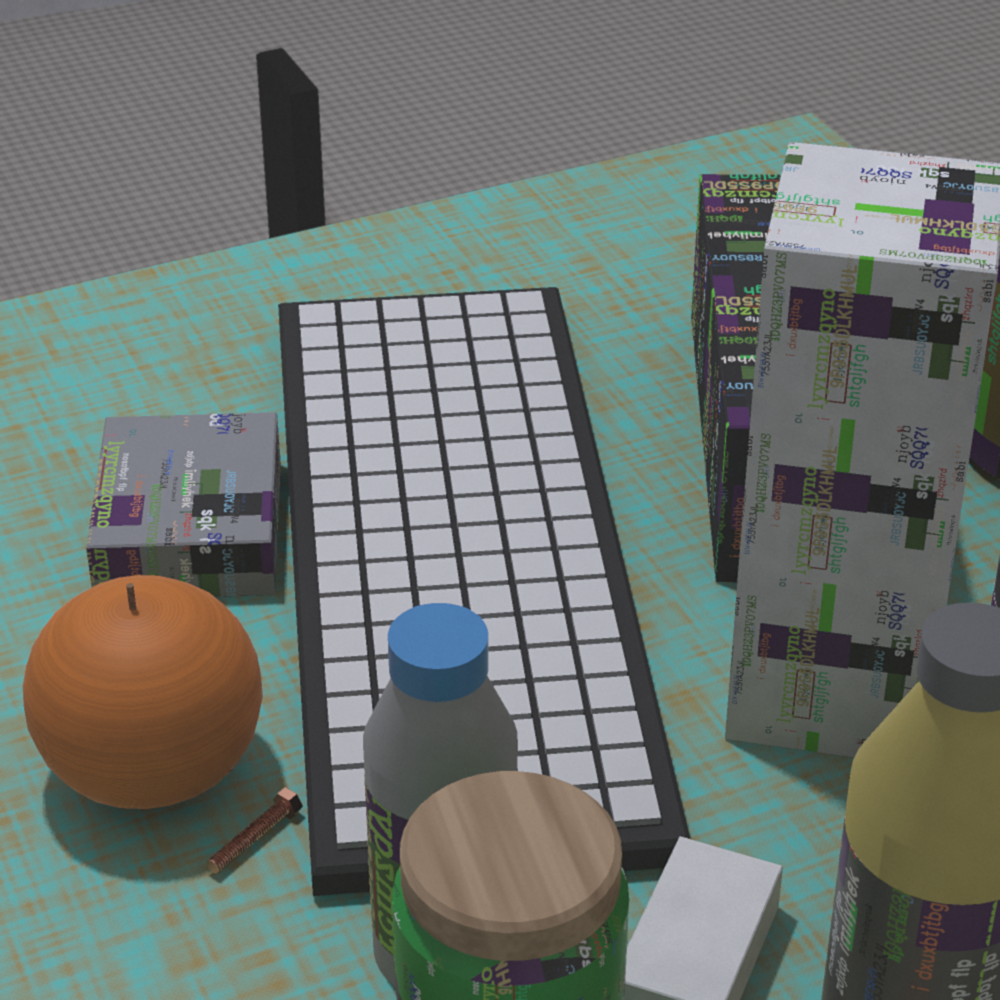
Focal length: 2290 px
Of the box located at (857, 435) and the surface at (489, 366), the more distant from the viewpoint is the surface at (489, 366).
In the comparison between the bolt located at (256, 829) and the jar located at (510, 894), the closer to the camera is the jar.
Looking through the camera, the surface at (934, 940) is about 0.645 metres away.
distance from the bolt located at (256, 829) to the box located at (857, 435) is roughly 0.247 metres
